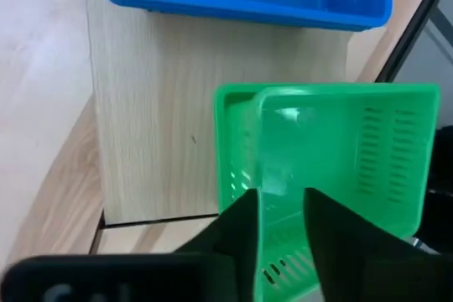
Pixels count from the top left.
Give the distance from the end effector fingertips to the blue basket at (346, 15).

11.2 cm.

